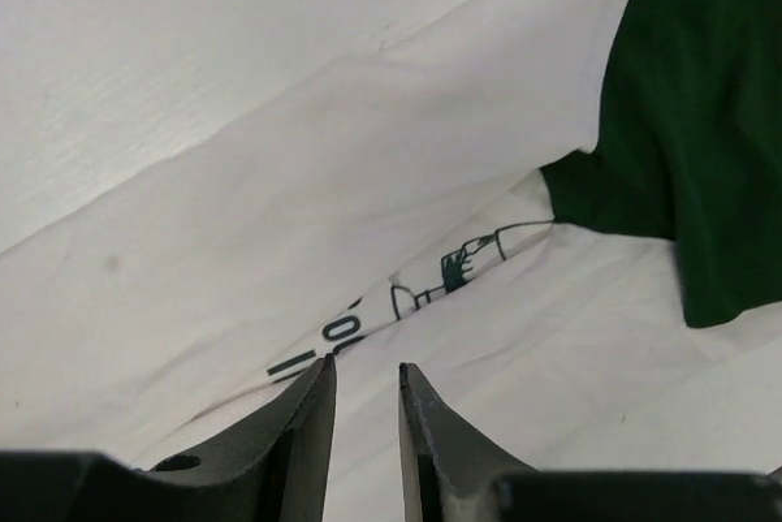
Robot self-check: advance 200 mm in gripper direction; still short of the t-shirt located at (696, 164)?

no

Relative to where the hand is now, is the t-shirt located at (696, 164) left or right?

right

